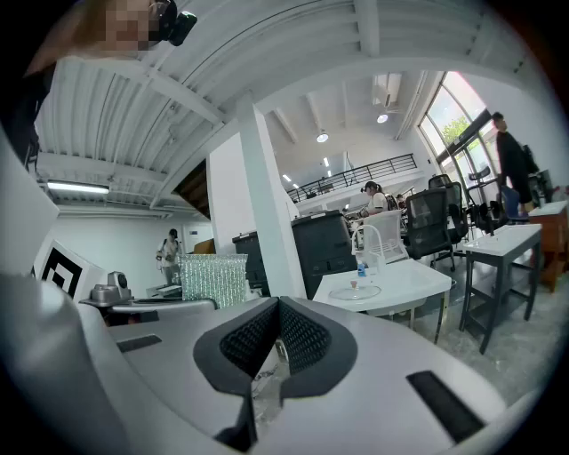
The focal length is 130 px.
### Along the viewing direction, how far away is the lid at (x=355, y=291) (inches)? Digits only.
28.1

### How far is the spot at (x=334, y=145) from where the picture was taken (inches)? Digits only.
202.1

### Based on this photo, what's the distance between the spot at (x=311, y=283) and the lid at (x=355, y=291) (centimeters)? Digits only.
47.0

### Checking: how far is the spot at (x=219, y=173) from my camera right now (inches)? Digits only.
64.6

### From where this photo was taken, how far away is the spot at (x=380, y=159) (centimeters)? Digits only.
477.7

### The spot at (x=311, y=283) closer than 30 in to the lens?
no

